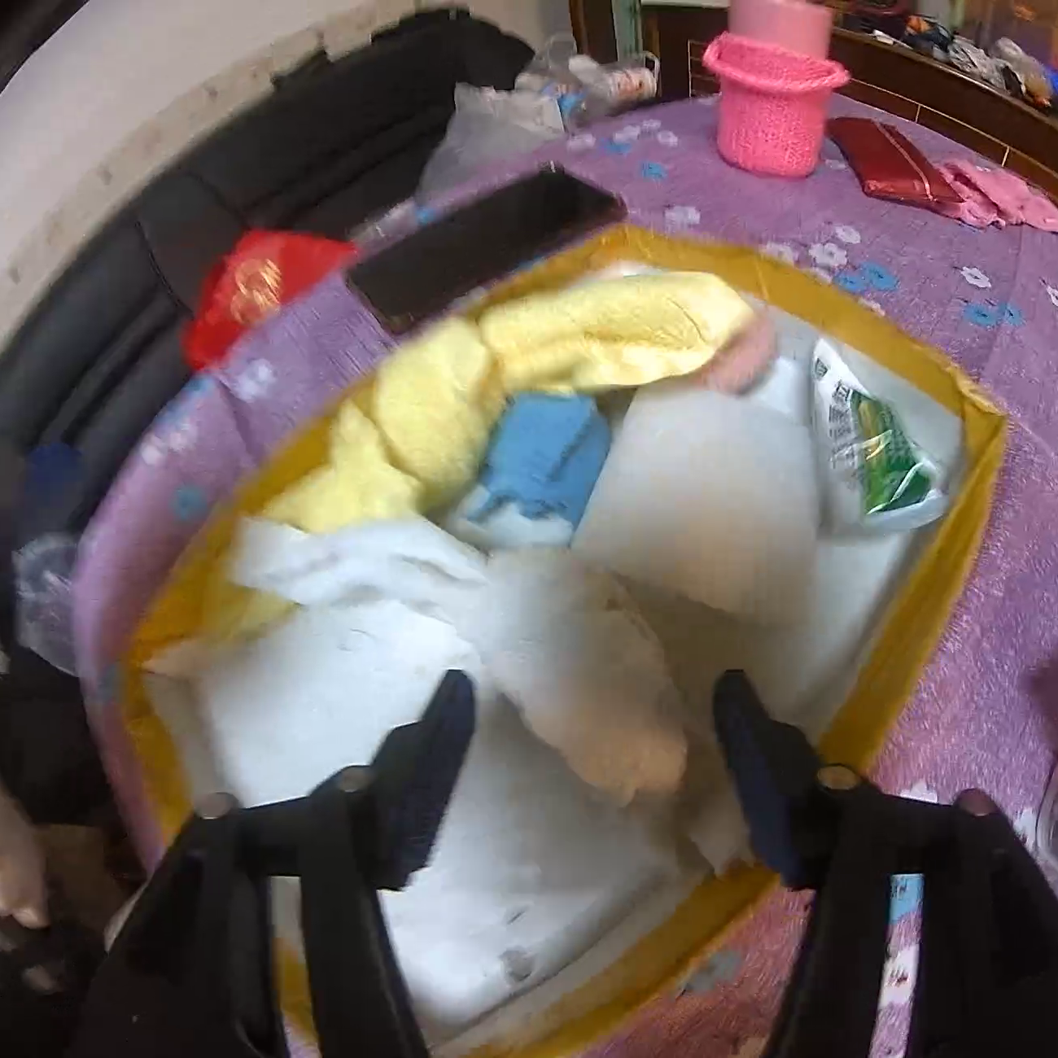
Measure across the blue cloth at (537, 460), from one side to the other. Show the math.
True size ≈ 3.5 cm
Edges: (489, 447), (596, 476)
Size in the image = √((596 - 489)² + (476 - 447)²) = 111 px
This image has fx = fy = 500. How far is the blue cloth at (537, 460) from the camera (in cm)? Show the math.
Distance = focal length × true size / size in the image = 500 × 3.5 / 111 = 15.8 cm
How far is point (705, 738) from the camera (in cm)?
13.8
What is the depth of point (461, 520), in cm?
16.2
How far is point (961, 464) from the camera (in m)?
0.139
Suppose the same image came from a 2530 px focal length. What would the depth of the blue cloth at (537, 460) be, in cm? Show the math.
Distance = focal length × true size / size in the image = 2530 × 3.5 / 111 = 79.8 cm
